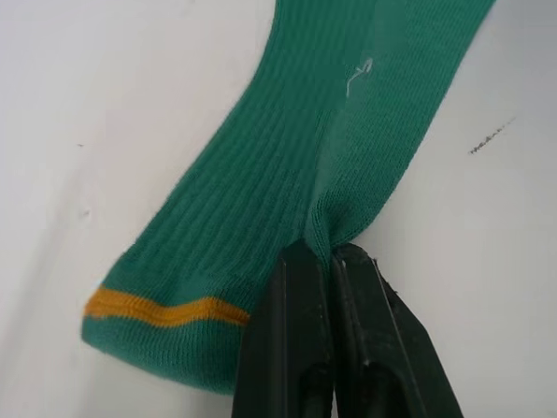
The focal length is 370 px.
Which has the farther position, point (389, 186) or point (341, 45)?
point (341, 45)

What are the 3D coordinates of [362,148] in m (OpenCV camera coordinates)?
(0.023, -0.017, 0.102)

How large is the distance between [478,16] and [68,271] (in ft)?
0.516

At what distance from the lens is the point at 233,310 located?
0.291 ft

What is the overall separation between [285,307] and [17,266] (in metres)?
0.107

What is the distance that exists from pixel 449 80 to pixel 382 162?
0.127 feet

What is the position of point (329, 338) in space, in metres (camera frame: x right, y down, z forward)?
(0.008, 0.021, 0.060)

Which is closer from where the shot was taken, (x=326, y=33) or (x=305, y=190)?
(x=305, y=190)

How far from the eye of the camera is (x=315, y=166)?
108 mm

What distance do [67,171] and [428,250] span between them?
0.126 m

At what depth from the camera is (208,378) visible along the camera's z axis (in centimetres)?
8.4

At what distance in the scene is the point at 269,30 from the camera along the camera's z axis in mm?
144

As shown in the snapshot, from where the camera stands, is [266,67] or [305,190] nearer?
[305,190]

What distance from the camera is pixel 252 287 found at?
0.302ft

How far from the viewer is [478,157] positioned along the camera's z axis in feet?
0.363

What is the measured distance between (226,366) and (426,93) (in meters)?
0.095

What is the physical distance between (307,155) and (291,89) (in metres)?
0.028

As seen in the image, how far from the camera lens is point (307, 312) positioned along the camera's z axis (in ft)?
0.211

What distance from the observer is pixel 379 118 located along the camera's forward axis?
107 millimetres

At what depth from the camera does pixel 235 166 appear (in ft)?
0.371

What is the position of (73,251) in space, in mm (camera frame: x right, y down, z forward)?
(-67, 14, 121)
